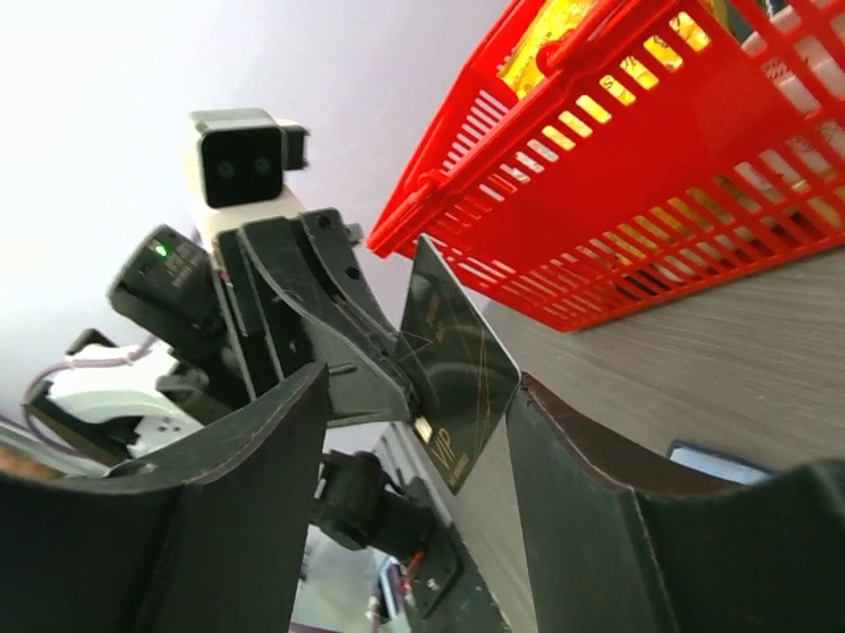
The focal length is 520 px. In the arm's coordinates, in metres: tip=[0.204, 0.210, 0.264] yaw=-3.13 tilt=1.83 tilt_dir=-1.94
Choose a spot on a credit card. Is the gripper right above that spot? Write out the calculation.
Credit card: at (462, 369)
Where the gripper would land: (482, 421)
Gap right in the picture ≈ 0.005 m (as if seen from straight overhead; perspective puts the point's pixel left of the landing spot)
Gap up in the picture ≈ 0.012 m
Picture right, in the arm's axes = (cos(yaw), sin(yaw)) = (cos(-3.13), sin(-3.13)) = (-1.000, -0.012)
Picture up, in the arm's axes = (-sin(yaw), cos(yaw)) = (0.012, -1.000)
Move = gap right * picture right + gap up * picture up = 0.005 * (-1.000, -0.012) + 0.012 * (0.012, -1.000) = (-0.005, -0.012) m
Target = tip + move = (0.204, 0.210) + (-0.005, -0.012) = (0.199, 0.198) m
Length of the move = sqrt((-0.005)^2 + (-0.012)^2) = 0.013 m
Lined up (within 0.02 m)? 0.013 < 0.02, so yes
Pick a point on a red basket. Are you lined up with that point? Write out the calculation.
Red basket: at (708, 181)
Where the gripper would land: (482, 421)
Gap right in the picture ≈ 0.126 m
Gap up in the picture ≈ 0.196 m
Picture right, in the arm's axes = (cos(yaw), sin(yaw)) = (cos(-3.13), sin(-3.13)) = (-1.000, -0.012)
Picture up, in the arm's axes = (-sin(yaw), cos(yaw)) = (0.012, -1.000)
Move = gap right * picture right + gap up * picture up = 0.126 * (-1.000, -0.012) + 0.196 * (0.012, -1.000) = (-0.124, -0.198) m
Target = tip + move = (0.204, 0.210) + (-0.124, -0.198) = (0.080, 0.012) m
Length of the move = sqrt((-0.124)^2 + (-0.198)^2) = 0.234 m
Lined up (within 0.02 m)? 0.234 >= 0.02, so no
